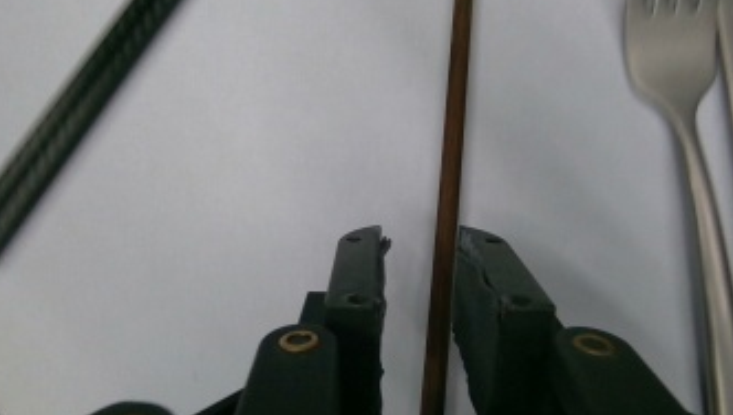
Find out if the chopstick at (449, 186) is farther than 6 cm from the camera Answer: yes
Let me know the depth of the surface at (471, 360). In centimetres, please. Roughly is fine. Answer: 8 cm
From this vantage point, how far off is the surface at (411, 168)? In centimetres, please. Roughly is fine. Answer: 13 cm
